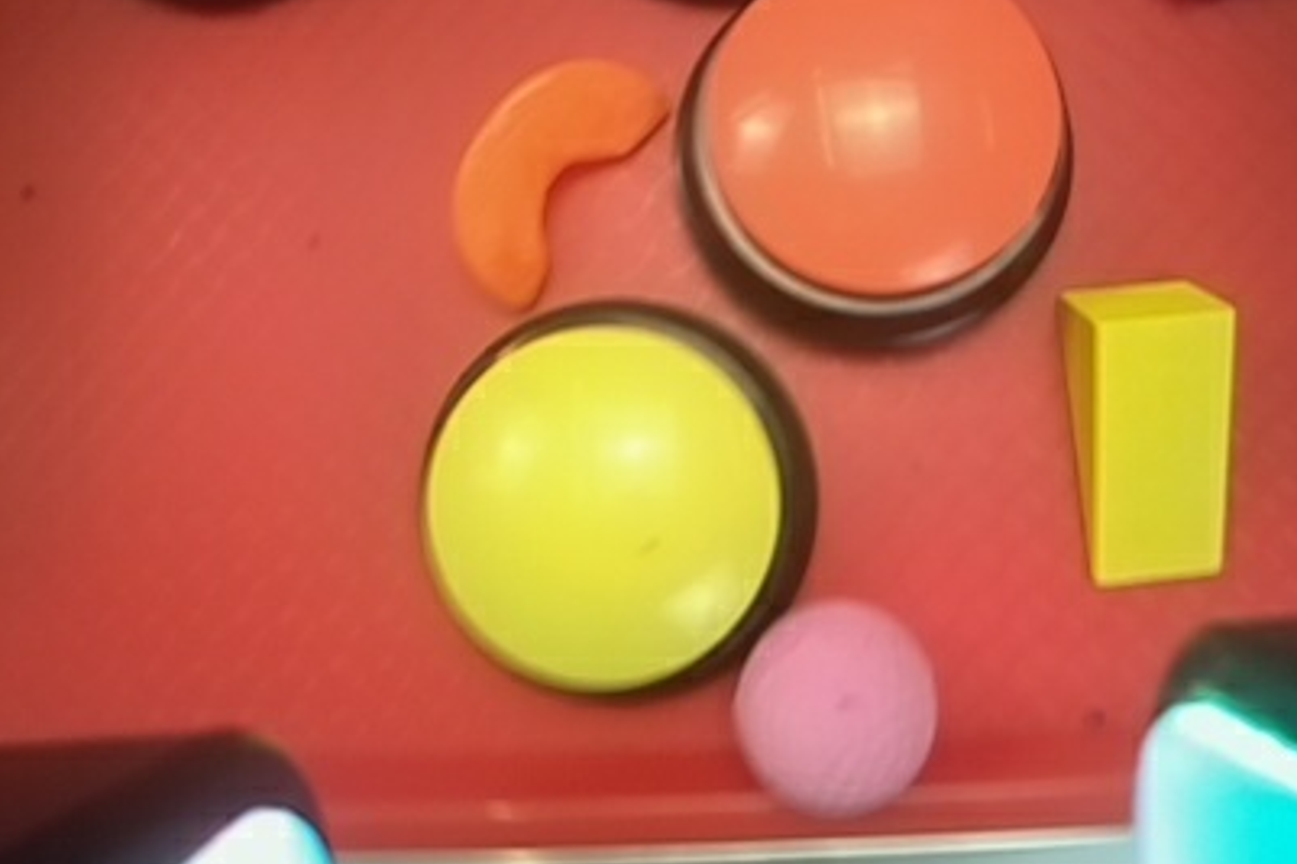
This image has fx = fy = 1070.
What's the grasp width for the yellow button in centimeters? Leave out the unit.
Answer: 7.9
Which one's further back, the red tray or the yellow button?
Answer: red tray
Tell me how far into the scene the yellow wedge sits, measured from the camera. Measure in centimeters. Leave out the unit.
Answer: 23.0
